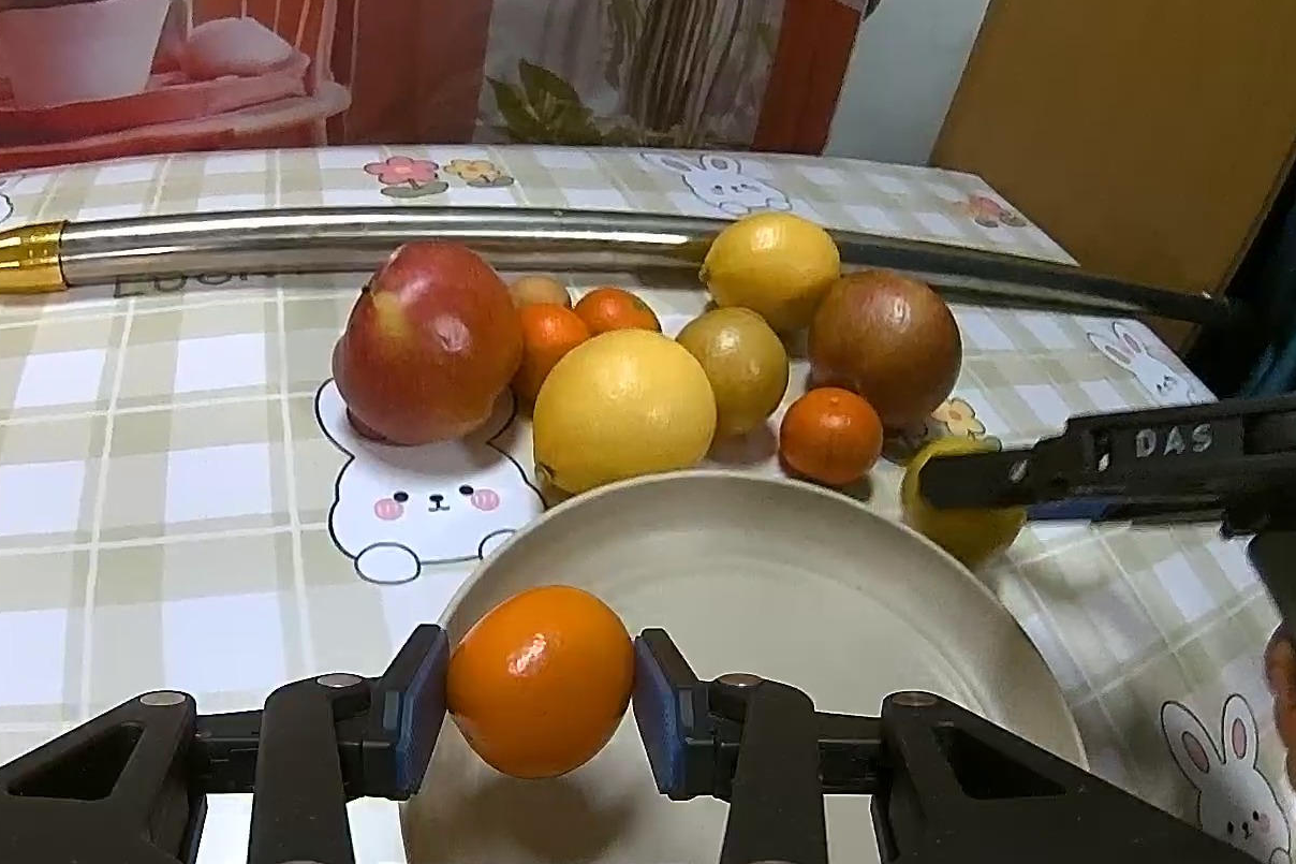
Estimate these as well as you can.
will need to grip the mandarin, how wide is it
(in millimeters) A rough figure will do.
37

